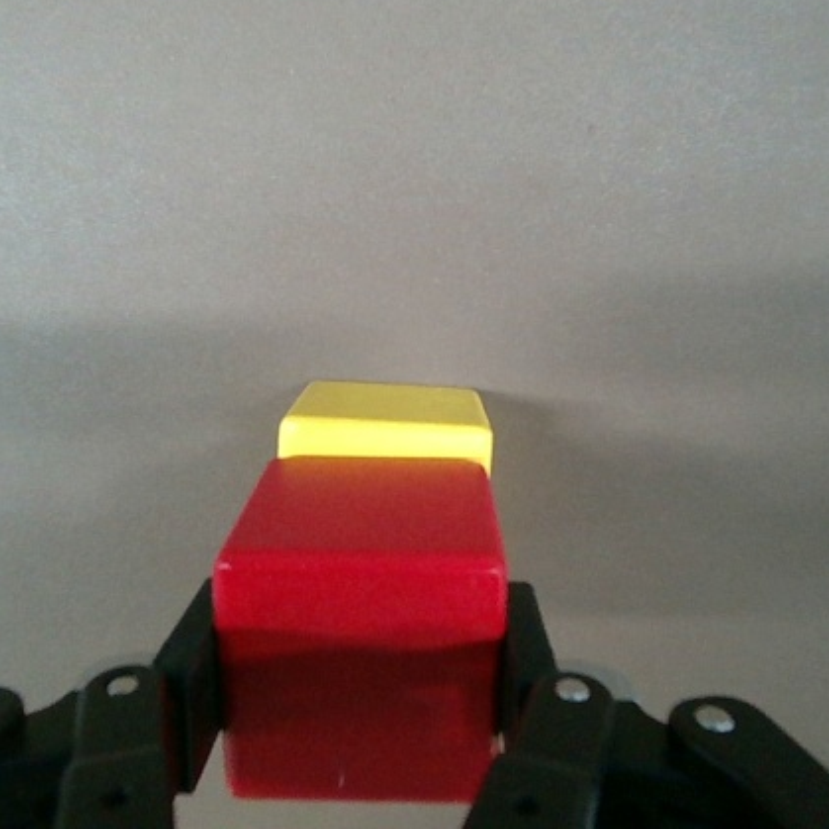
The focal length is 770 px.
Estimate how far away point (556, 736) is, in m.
0.10
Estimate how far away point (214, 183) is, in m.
0.22
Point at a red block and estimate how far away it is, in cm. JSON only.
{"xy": [355, 622], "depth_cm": 13.7}
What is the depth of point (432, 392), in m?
0.22
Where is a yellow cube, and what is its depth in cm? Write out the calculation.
Pixel: (384, 420)
Edges: (285, 417), (492, 430)
Apparent span = √((492 - 285)² + (430 - 417)²) = 207 px
Physical span ≈ 4.9 cm
Depth = focal length × physical span / apparent span = 770 × 4.9 / 207 = 18.2 cm
